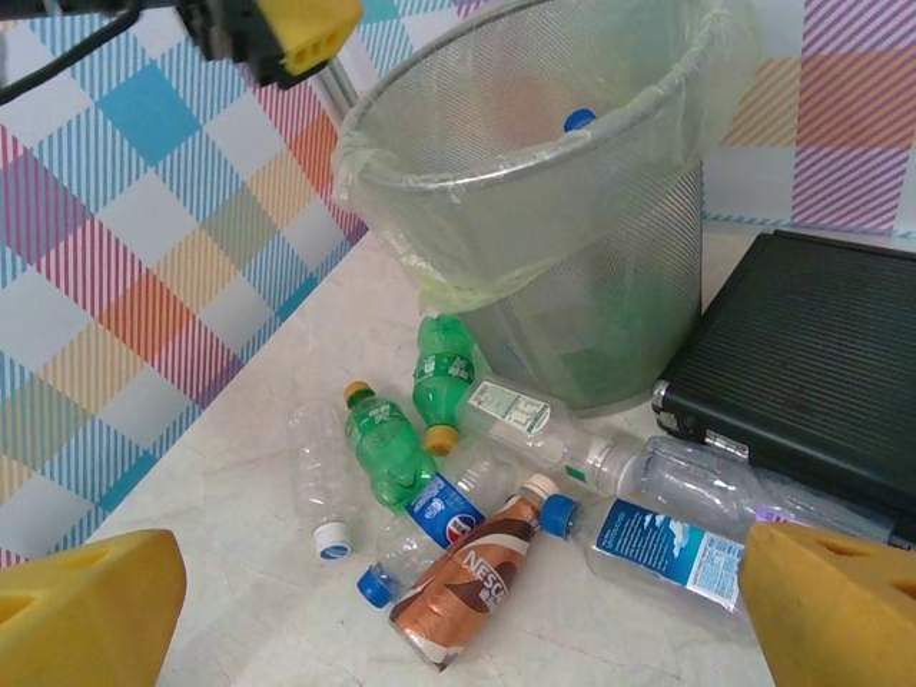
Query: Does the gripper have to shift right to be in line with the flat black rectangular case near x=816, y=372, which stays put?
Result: yes
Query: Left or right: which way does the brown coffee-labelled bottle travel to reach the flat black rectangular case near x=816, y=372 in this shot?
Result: right
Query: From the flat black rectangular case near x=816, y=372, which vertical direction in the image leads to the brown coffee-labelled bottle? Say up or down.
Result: down
